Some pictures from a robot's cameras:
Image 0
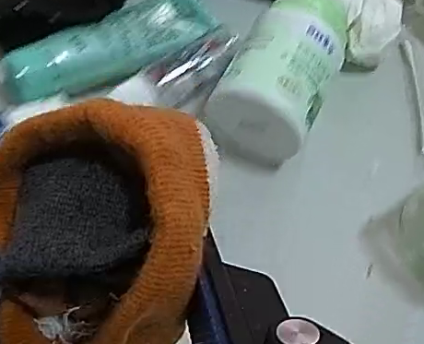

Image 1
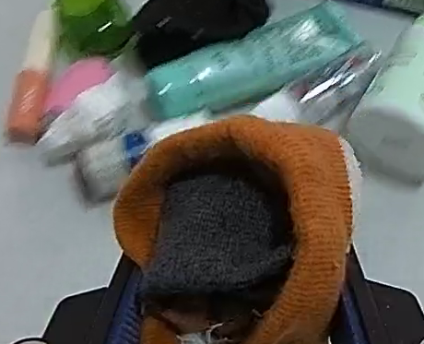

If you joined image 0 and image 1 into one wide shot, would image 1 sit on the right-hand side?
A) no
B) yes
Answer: A
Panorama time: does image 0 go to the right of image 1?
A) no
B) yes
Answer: B
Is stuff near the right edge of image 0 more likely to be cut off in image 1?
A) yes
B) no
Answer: A
